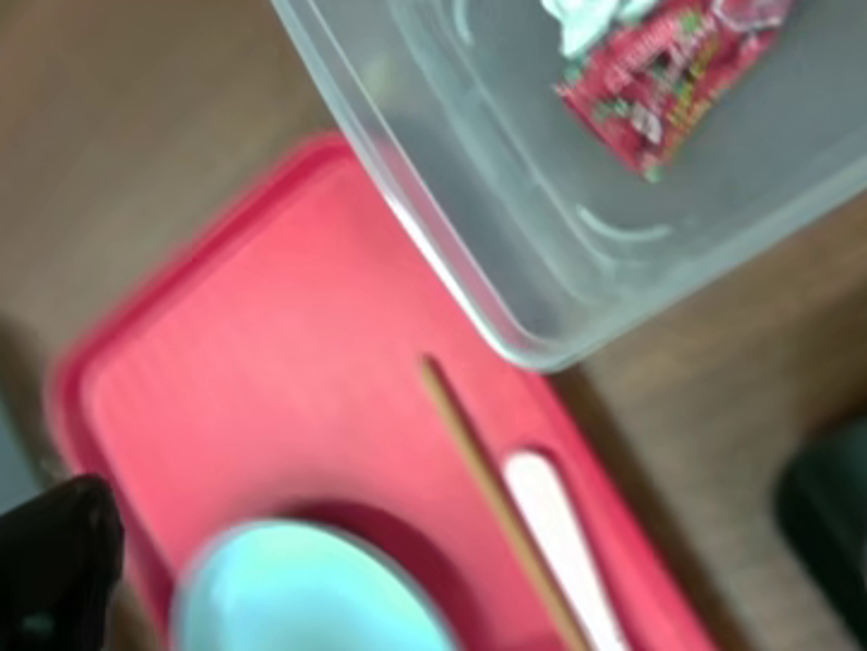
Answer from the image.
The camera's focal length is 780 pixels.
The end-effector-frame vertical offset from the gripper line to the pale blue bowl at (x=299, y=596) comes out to 29 cm down.
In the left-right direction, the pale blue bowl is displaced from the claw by 11 cm left.
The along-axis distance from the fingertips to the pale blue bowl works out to 23 cm.
